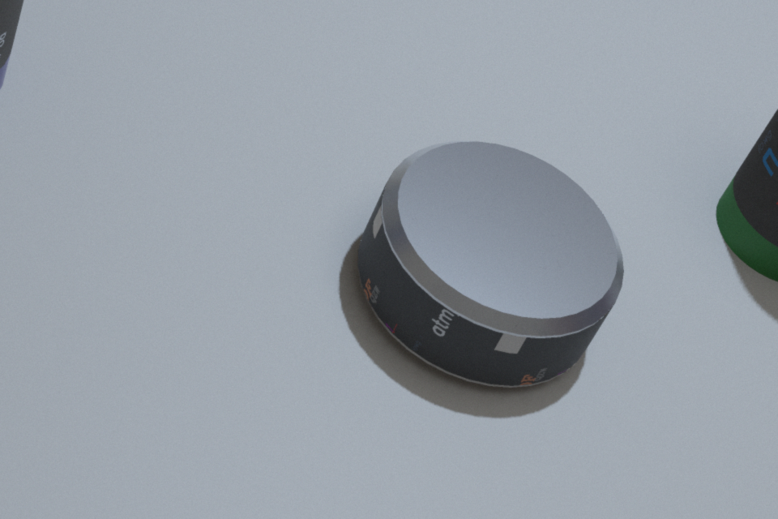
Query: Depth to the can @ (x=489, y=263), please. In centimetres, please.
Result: 62.0 cm
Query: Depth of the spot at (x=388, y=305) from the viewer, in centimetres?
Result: 62.5 cm
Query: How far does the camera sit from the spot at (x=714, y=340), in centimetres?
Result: 68.2 cm
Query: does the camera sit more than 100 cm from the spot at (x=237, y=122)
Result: No
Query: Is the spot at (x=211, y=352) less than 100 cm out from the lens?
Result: Yes
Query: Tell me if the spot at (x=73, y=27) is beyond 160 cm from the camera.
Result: No
